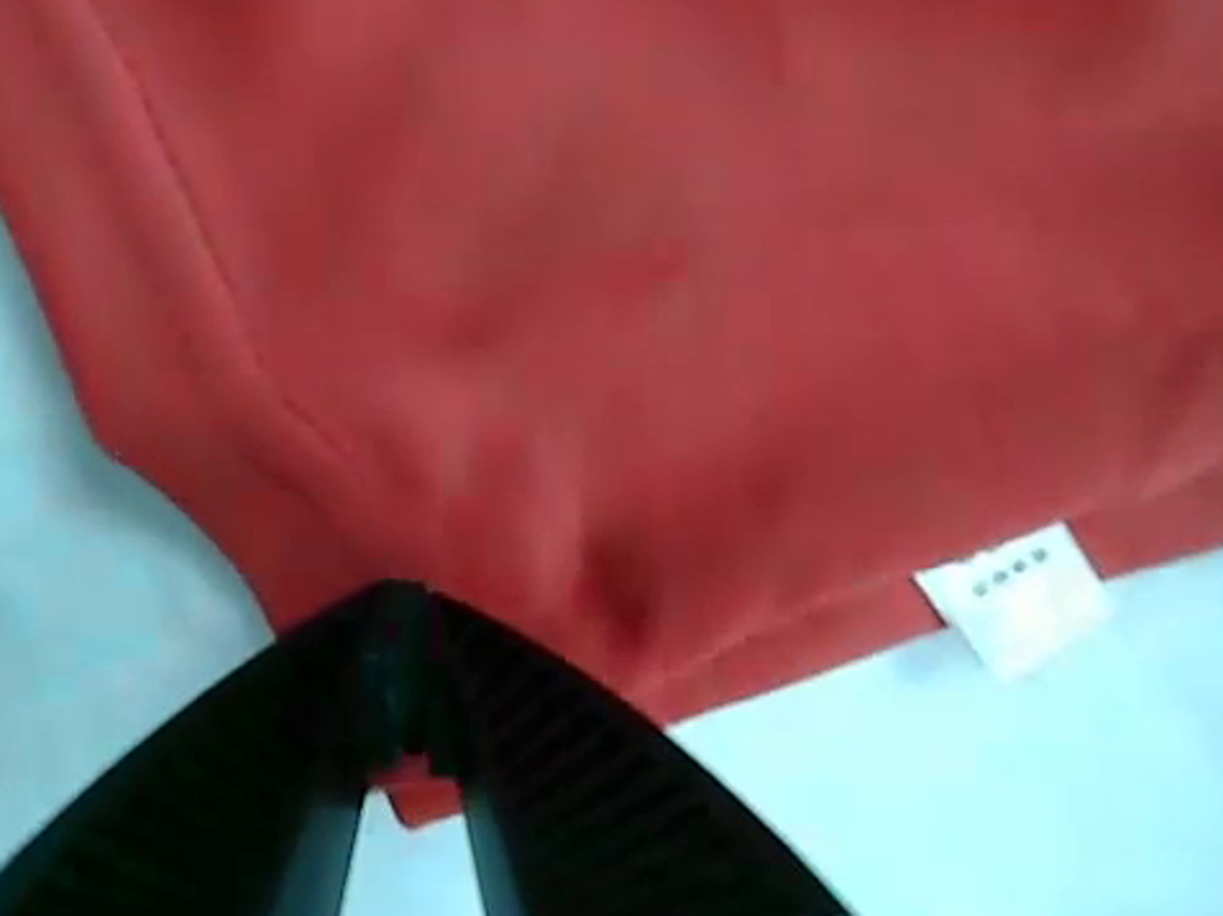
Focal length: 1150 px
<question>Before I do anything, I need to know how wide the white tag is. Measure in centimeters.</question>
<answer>1.6 centimetres</answer>
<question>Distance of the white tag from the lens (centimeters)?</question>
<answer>13.2 centimetres</answer>
